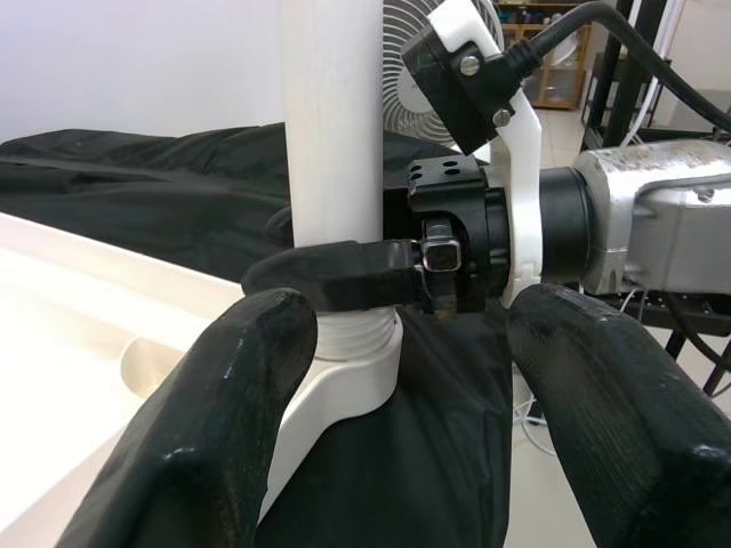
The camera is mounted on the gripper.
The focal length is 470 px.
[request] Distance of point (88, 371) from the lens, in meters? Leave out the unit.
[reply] 0.225
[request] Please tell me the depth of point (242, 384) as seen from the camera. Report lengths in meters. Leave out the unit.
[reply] 0.065
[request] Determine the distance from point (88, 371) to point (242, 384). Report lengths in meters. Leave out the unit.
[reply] 0.202
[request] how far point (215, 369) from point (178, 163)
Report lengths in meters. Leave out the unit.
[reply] 0.474
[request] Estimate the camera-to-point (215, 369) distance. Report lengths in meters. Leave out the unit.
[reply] 0.065
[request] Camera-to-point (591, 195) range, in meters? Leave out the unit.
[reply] 0.173
